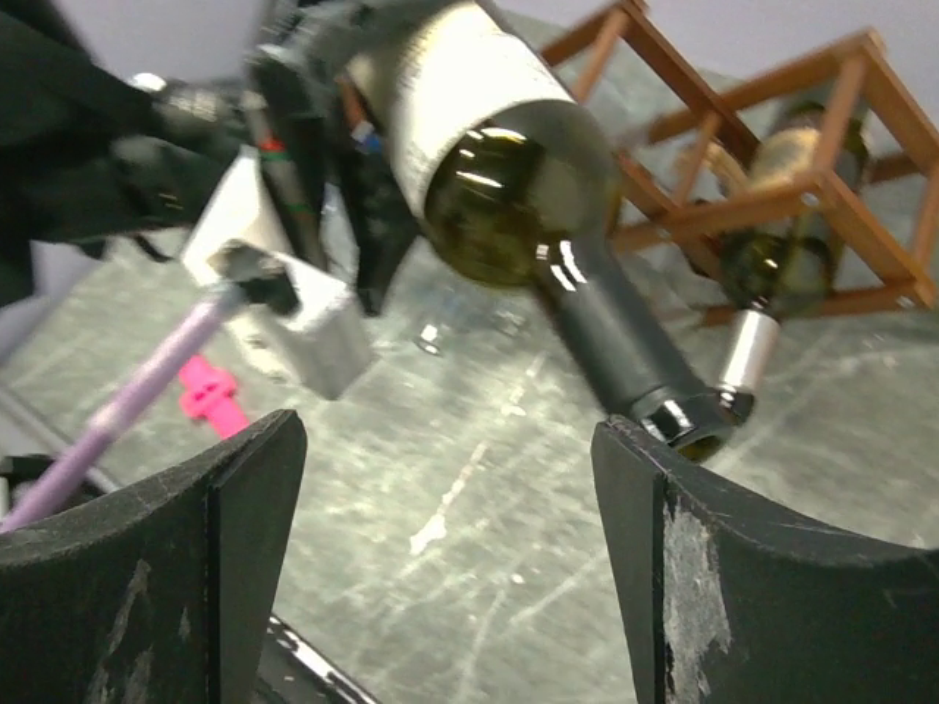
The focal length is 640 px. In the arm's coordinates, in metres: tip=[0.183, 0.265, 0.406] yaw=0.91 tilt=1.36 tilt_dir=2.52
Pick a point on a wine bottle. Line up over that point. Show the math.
Wine bottle: pixel (506, 206)
Going straight down, the gripper lands at: (553, 606)
Error right in the picture ≈ 0.014 m, after correcting for the viewing angle (in raw pixels, the point is left of the landing spot)
Error up in the picture ≈ 0.085 m
Picture right, in the arm's axes = (cos(yaw), sin(yaw)) = (cos(0.91), sin(0.91)) = (0.614, 0.790)
Picture up, in the arm's axes = (-sin(yaw), cos(yaw)) = (-0.790, 0.614)
Move = error right × picture right + error up × picture up = 0.014 × (0.614, 0.790) + 0.085 × (-0.790, 0.614) = (-0.059, 0.063) m
Goal = tip + move = (0.183, 0.265) + (-0.059, 0.063) = (0.124, 0.328) m
Length of the move = √((-0.059)² + 0.063²) = 0.086 m
Lined up before the move (within 0.02 m)? 0.086 ≥ 0.02, so no
